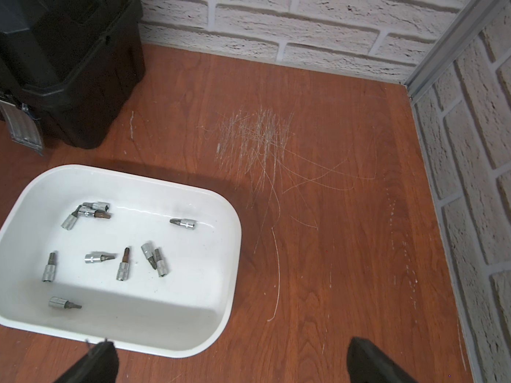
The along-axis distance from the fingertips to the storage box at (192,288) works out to 7 inches.
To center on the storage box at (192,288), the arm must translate left.
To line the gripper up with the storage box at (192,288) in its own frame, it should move 2 inches to the left and 5 inches down.
